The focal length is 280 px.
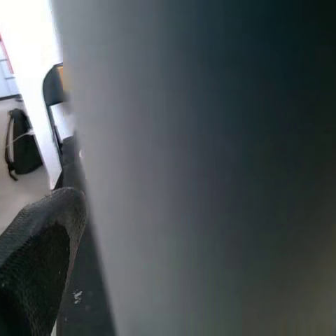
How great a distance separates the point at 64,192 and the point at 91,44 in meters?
0.054

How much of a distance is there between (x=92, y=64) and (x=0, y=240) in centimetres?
4.7

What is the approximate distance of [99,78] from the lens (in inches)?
1.85

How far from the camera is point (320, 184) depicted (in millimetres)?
49

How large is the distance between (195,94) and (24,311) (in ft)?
0.185

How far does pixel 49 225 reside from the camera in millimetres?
70

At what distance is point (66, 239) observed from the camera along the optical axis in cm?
7.7

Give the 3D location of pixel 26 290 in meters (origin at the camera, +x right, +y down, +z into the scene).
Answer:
(-0.031, 0.027, 0.059)

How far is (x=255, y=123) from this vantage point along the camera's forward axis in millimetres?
44

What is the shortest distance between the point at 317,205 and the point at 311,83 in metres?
0.021

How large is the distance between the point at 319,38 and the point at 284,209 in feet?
0.089

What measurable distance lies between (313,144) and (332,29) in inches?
0.65

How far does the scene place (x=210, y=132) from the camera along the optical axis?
0.148 feet

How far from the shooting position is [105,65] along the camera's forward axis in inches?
1.79

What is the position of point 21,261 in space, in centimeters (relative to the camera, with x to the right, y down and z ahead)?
(-3.2, 2.0, 6.0)

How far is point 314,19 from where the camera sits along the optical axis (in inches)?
1.51

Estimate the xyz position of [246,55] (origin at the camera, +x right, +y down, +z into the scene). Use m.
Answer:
(0.011, -0.016, 0.041)

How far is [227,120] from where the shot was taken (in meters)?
0.044
